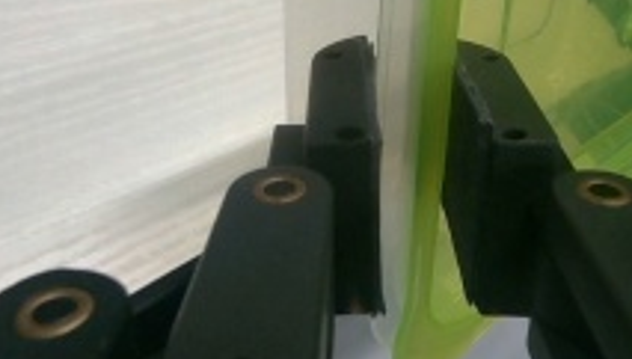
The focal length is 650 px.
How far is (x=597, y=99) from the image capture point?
0.20 metres

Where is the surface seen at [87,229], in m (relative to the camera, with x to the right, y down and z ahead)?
(-0.120, 0.026, 0.354)

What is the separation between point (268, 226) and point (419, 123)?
37 millimetres

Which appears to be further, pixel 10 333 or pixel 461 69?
pixel 461 69

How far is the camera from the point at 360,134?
84 millimetres

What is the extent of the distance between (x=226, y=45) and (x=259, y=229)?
397mm

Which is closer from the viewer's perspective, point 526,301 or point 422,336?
point 526,301

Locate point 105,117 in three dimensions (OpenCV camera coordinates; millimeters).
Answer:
(-123, -37, 386)

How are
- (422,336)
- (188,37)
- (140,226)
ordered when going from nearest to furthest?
(422,336) → (140,226) → (188,37)

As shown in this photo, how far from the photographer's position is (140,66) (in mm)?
413

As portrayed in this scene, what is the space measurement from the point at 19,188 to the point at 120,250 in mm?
61

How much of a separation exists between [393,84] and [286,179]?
0.03m

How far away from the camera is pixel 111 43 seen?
413mm

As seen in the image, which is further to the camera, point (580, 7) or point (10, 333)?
point (580, 7)

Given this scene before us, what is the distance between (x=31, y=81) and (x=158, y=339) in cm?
35.1

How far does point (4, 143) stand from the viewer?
357mm

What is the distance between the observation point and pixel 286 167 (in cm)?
7.9

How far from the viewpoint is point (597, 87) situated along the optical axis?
195mm

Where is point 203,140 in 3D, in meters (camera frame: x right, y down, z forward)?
(-0.069, -0.025, 0.405)

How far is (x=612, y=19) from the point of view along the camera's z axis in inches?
7.26

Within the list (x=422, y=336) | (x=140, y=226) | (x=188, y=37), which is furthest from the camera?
(x=188, y=37)

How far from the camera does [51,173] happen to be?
360mm

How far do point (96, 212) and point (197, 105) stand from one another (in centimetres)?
9.5
